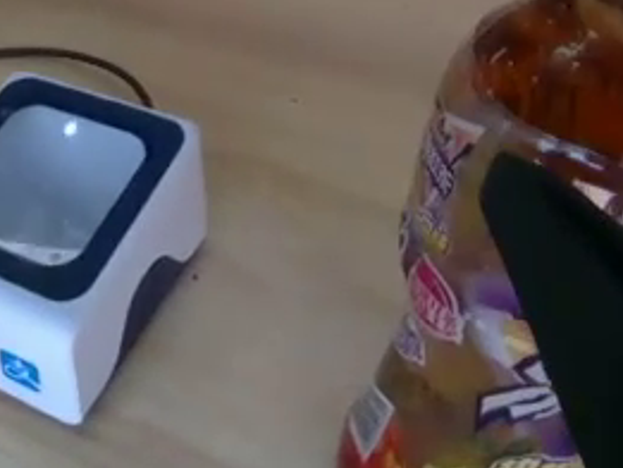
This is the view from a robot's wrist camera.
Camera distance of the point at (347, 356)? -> Around 0.302m.
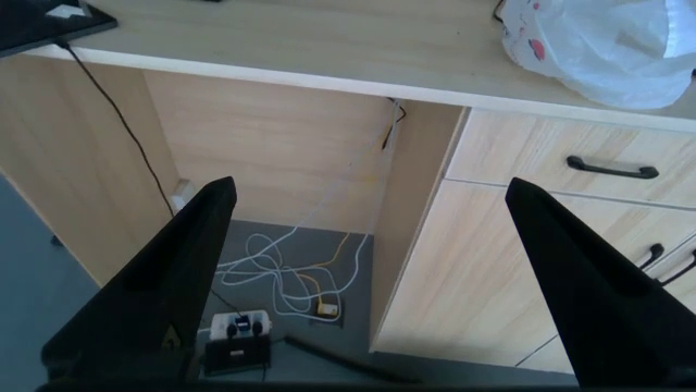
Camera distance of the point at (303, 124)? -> Around 1.011m.
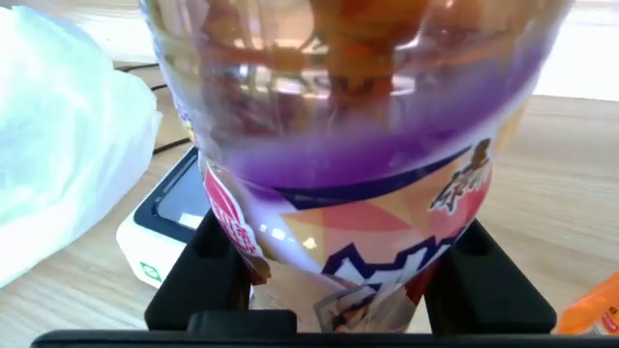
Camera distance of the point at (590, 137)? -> Around 0.283m.
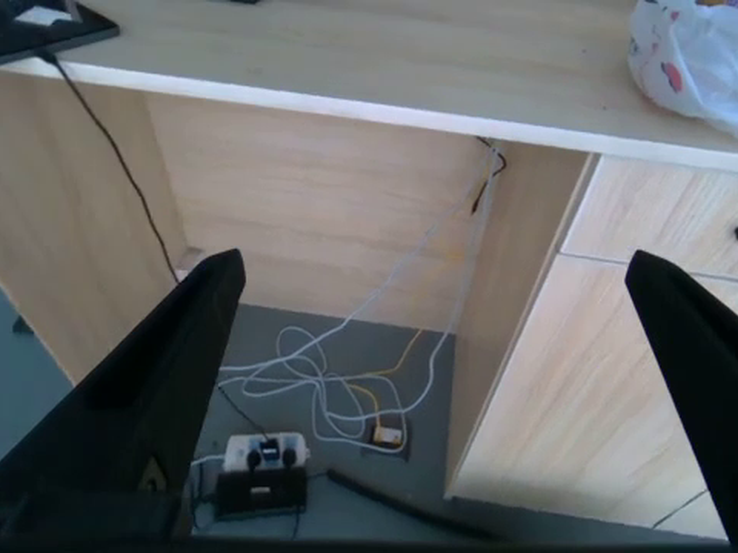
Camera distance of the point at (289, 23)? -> Around 0.541m.
